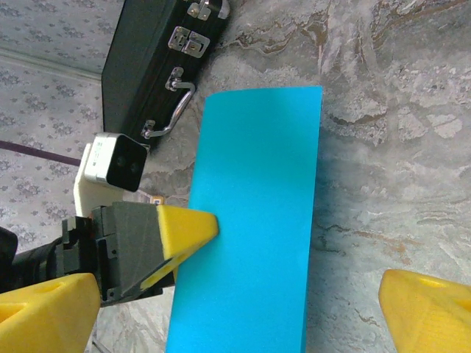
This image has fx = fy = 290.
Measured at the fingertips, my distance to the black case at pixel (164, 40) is 0.292m.
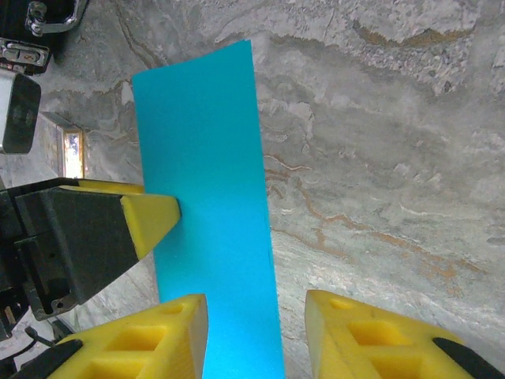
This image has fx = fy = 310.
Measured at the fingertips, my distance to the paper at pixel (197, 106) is 0.125m.
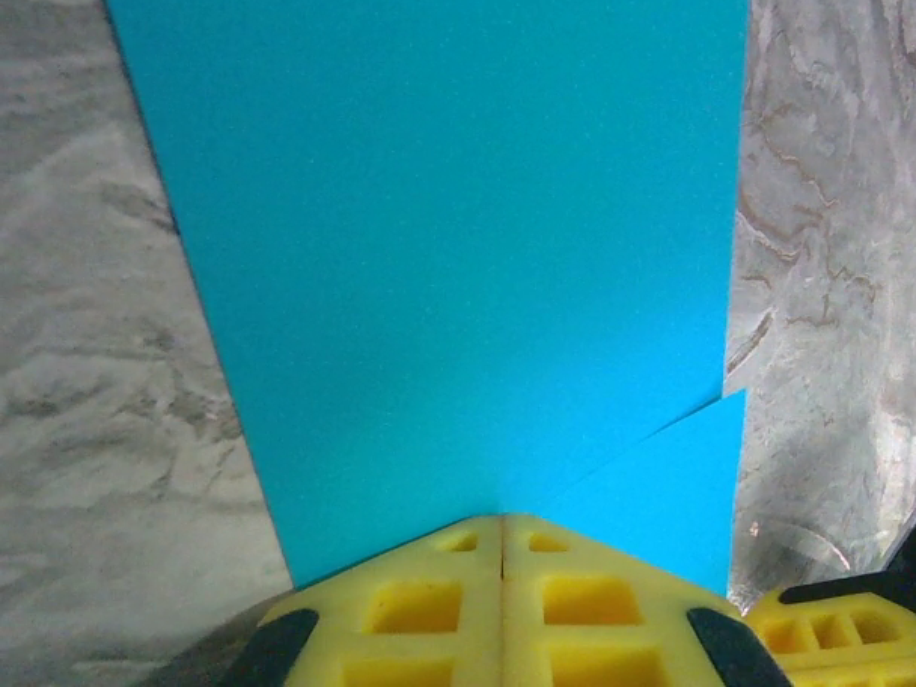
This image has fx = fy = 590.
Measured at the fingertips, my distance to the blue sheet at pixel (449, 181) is 0.057m.
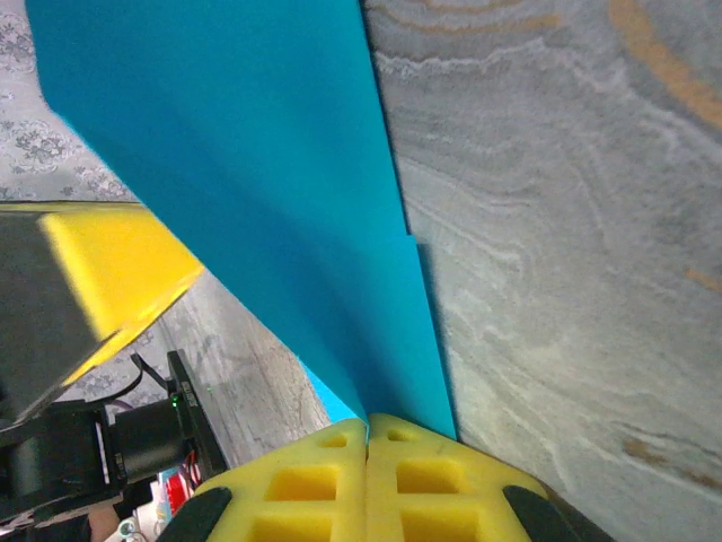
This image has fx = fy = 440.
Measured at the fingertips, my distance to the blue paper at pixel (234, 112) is 0.070m.
